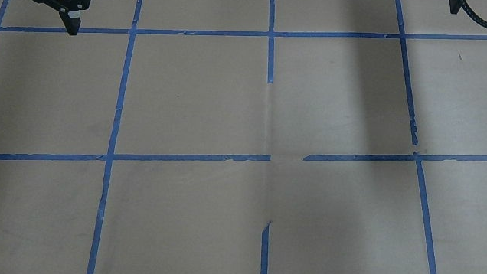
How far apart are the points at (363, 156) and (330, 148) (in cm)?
5.5
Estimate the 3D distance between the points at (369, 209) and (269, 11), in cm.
40.7
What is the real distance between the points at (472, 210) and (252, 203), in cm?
34.2
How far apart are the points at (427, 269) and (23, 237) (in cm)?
58.9
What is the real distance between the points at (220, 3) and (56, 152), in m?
0.381
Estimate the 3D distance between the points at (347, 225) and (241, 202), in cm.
16.5
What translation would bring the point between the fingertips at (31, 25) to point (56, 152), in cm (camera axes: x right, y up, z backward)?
-10.5, -17.2, -27.5
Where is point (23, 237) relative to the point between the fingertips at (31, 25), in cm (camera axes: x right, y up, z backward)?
-12.1, -28.6, -20.9
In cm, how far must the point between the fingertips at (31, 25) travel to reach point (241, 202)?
40.3
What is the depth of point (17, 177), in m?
0.822
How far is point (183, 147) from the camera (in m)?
0.859
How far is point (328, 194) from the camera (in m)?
0.828
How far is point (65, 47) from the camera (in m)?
0.941
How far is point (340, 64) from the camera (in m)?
0.945
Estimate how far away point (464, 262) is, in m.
0.789
